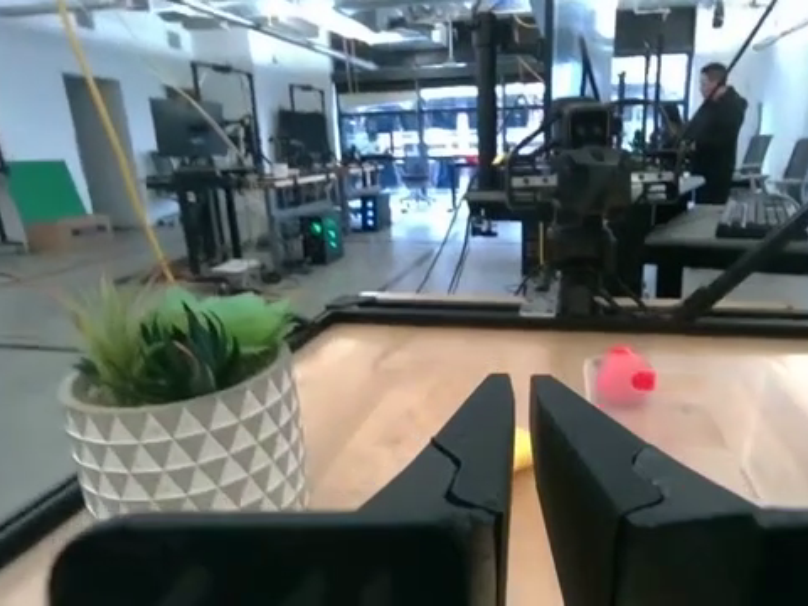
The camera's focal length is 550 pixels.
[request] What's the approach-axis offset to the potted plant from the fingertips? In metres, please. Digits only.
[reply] 0.166
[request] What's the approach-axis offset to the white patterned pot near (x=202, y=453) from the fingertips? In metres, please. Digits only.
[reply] 0.154
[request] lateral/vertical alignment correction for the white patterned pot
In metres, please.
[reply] left 0.159; down 0.120
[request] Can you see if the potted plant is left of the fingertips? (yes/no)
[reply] yes
